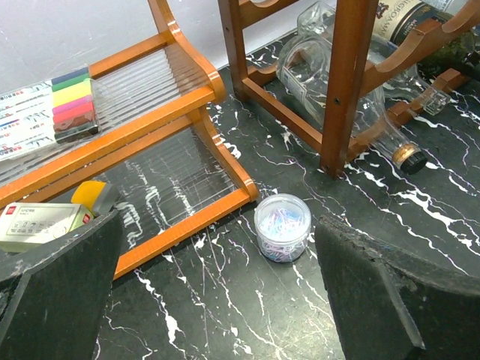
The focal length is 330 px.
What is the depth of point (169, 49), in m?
0.377
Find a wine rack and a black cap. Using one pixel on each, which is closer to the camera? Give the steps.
Wine rack: at (358, 75), depth ≈ 29.5 cm
Black cap: at (413, 164), depth ≈ 35.2 cm
Depths: 29.5 < 35.2
Closer to the camera: wine rack
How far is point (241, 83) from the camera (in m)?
0.505
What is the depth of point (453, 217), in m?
0.364
